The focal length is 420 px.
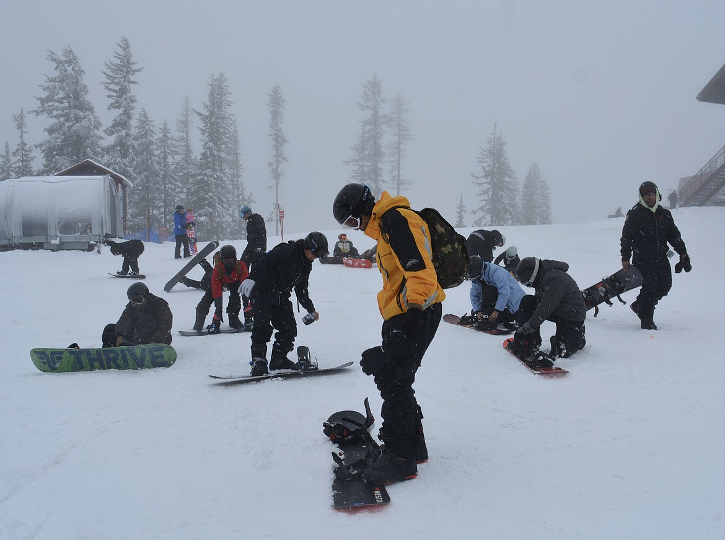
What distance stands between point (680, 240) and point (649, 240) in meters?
0.53

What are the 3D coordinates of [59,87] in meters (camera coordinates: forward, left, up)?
(33.22, 23.73, 14.33)

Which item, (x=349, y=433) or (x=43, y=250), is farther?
(x=43, y=250)

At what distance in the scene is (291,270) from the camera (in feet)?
17.7

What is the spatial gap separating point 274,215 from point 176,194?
18.3 m

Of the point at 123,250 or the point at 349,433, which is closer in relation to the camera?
the point at 349,433

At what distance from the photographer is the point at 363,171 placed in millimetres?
47250

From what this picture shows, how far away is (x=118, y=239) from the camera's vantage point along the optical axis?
71.0ft

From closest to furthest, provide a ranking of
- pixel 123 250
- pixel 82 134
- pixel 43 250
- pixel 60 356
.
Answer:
pixel 60 356 → pixel 123 250 → pixel 43 250 → pixel 82 134

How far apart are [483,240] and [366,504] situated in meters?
9.12

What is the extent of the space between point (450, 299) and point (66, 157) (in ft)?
115

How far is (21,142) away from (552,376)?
54556 millimetres

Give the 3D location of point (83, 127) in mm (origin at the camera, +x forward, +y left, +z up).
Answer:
(32688, 21486, 10994)

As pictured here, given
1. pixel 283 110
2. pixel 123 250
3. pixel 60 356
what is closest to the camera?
pixel 60 356

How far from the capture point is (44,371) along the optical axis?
518 cm

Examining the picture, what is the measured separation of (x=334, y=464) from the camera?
3160mm

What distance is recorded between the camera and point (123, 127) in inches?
1332

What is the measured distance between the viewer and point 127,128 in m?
33.9

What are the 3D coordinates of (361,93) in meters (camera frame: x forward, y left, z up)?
(47.88, 0.11, 19.95)

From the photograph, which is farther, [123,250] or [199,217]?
[199,217]

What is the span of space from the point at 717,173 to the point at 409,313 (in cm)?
3091

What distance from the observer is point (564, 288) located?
17.5 ft

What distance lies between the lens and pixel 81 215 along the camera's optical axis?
19.6 meters
